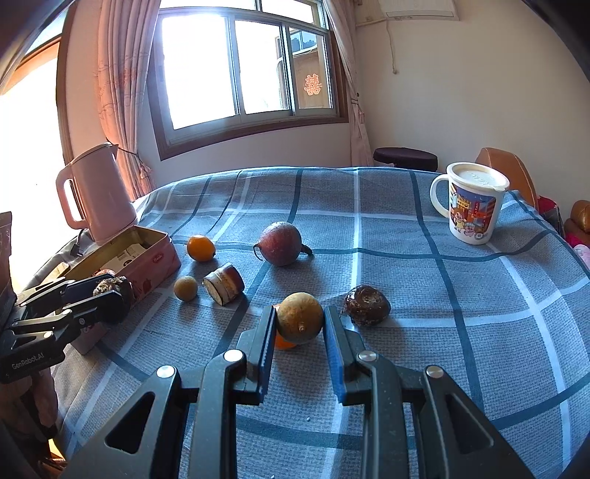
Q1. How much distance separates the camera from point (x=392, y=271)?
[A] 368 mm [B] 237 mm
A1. B

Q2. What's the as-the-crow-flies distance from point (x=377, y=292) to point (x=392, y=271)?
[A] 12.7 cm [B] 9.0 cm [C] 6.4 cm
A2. C

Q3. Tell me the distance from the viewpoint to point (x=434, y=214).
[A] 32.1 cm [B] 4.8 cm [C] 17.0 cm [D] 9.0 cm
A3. A

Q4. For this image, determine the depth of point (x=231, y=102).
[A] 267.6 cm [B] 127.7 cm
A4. B

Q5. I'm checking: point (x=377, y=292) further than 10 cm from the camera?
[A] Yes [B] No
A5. A

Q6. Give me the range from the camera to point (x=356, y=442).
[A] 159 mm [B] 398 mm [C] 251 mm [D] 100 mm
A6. D

